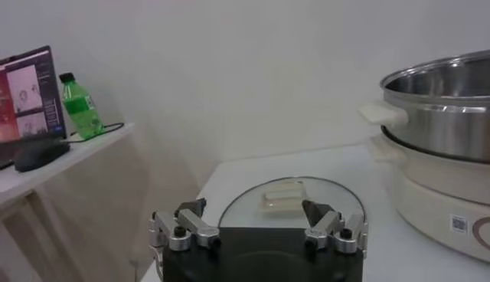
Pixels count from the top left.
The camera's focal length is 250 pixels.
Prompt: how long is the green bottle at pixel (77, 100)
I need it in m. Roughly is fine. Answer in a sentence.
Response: Based on the photo, the length of the green bottle at pixel (77, 100) is estimated at 0.16 m.

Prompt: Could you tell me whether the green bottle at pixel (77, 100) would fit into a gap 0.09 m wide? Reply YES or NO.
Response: YES

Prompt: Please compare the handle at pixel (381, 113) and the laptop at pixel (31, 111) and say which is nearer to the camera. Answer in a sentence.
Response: Looking at the handle at pixel (381, 113) and the laptop at pixel (31, 111), the camera sits closer to the handle.

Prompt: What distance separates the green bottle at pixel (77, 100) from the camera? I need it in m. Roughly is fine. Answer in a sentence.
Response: Relative to the camera, the green bottle at pixel (77, 100) sits at a depth of 0.62 m.

